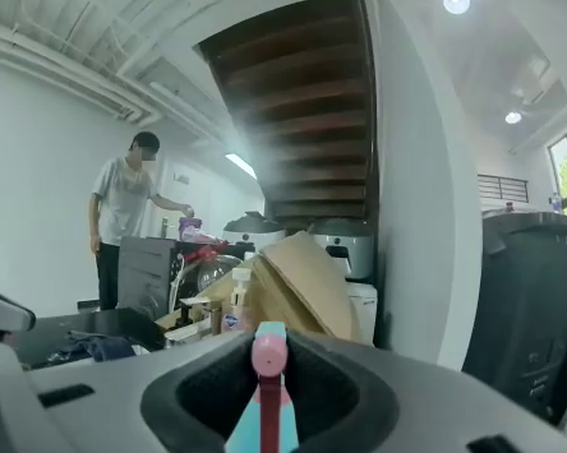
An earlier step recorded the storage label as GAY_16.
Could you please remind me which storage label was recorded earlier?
The storage label recorded earlier was GAY_16.
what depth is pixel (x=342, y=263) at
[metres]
1.27
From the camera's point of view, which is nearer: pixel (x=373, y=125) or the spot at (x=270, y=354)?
spot at (x=270, y=354)
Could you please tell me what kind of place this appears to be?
It appears to be an indoor room with white walls, exposed ceiling pipes and the underside of a staircase.
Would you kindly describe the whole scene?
A person in a light short-sleeved top and dark trousers stands on the left, reaching toward a purple item on a dark grey boxy object. In the middle, there are cardboard pieces, a pump bottle and white appliances beneath the underside of a staircase. A pale wall divides this area from a large dark bin-like object on the right, and a dark gripper with a pink-tipped object is in the foreground.
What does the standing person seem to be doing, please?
Reaching toward a purple container
